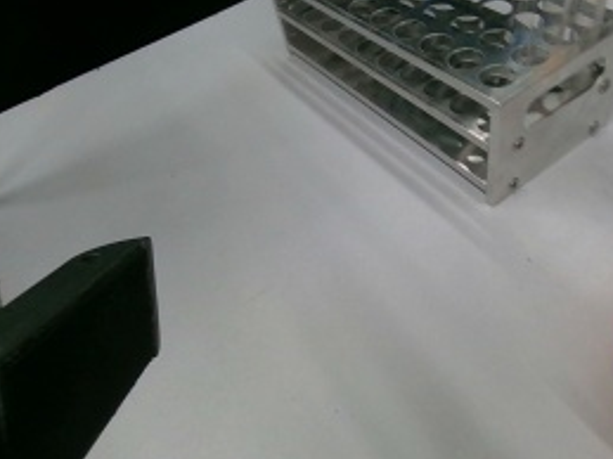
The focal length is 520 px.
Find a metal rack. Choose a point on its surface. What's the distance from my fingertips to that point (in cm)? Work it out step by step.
Where the fingertips would meet: pixel (390, 255), depth ≈ 11.2 cm
Metal rack: pixel (394, 13), depth ≈ 32.0 cm
Ahead = object depth − fingertip depth = 32.0 − 11.2 = 20.8 cm
Right of the fingertips ≈ 1.9 cm
Down from the fingertips ≈ -13.6 cm
Total distance = √(ahead² + right² + down²) = √(20.8² + 1.9² + (-13.6)²) = 24.9 cm
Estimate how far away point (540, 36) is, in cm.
27.5
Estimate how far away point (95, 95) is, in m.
0.456
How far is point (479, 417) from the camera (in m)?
0.227
